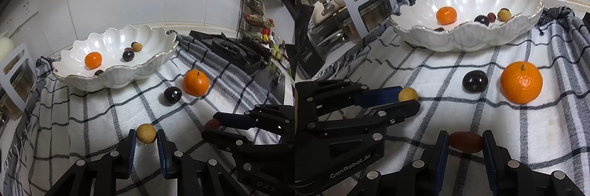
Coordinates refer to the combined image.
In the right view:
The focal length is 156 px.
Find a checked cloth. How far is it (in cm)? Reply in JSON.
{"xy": [576, 121], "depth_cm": 11.8}
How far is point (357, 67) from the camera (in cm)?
27.6
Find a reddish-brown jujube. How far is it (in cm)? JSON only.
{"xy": [466, 142], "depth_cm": 11.4}
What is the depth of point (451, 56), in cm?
23.6
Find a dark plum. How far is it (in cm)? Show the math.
Position in the image: (475, 81)
Opposite edges: (461, 81), (487, 81)
Apparent size = 487 − 461 = 26 px
Actual size ≈ 2.9 cm
Depth = focal length × actual size ÷ apparent size = 156 × 2.9 ÷ 26 = 17.4 cm
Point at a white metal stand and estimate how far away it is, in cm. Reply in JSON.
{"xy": [370, 0], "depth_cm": 32.8}
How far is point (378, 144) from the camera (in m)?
0.087
